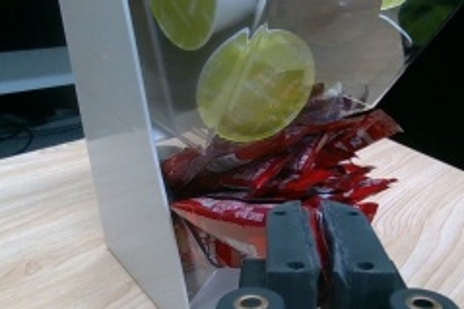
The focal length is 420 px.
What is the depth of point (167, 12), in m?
0.17
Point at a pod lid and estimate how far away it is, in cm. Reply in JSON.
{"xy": [257, 84], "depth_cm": 17.2}
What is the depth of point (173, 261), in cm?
23.1
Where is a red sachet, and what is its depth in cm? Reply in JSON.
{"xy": [222, 218], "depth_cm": 16.7}
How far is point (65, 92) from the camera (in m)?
2.12
